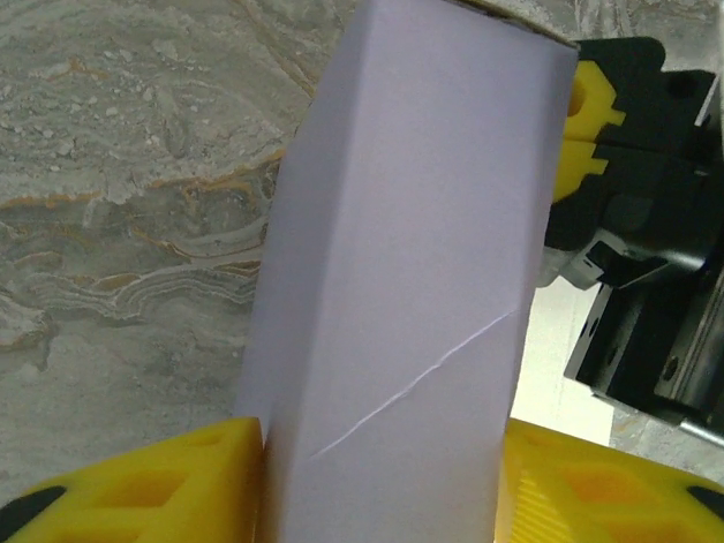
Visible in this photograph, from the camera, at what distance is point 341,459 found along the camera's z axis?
0.236 ft

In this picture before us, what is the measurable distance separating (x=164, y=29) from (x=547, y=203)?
18.1cm

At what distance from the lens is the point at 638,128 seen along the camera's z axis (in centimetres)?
10.4

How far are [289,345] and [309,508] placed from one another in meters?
0.030

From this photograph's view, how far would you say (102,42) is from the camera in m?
0.181

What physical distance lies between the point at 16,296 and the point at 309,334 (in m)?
0.159

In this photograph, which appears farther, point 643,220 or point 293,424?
point 643,220

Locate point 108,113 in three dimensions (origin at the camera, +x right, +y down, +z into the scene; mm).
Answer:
(-102, -64, 182)

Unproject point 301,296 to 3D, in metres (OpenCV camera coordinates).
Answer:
(-0.012, 0.005, 0.088)

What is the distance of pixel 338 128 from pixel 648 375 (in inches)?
3.72

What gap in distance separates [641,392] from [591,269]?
0.116 feet

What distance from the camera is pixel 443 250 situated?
7.6cm

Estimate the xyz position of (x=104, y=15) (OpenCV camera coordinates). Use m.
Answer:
(-0.103, -0.103, 0.181)

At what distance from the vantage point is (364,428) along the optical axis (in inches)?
2.86

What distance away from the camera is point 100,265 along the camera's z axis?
182 millimetres

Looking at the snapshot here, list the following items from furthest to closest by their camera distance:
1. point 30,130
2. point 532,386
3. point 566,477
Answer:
point 532,386 > point 30,130 > point 566,477

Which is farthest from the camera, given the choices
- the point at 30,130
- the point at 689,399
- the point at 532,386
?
the point at 532,386

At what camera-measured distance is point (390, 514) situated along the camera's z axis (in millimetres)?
73

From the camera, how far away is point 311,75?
0.210 m

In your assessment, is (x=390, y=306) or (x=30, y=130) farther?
(x=30, y=130)

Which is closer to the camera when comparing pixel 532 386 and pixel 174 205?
pixel 174 205

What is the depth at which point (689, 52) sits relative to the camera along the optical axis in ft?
0.966

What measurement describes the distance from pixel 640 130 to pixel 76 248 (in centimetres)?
19.5
